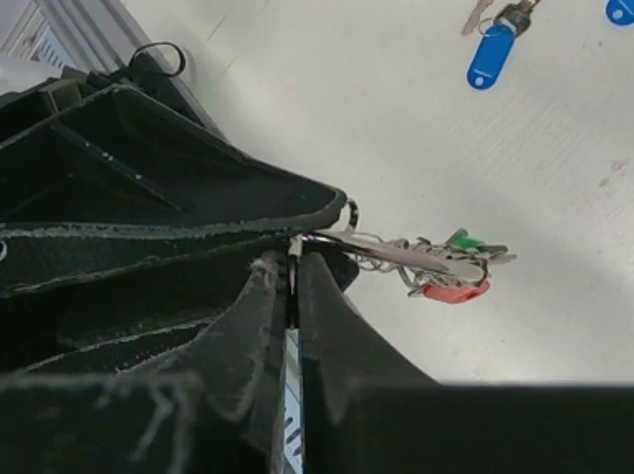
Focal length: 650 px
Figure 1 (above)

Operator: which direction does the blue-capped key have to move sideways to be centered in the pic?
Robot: Left.
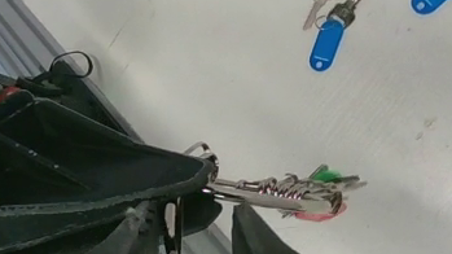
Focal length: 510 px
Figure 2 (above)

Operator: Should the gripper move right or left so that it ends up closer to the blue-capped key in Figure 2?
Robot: Right.
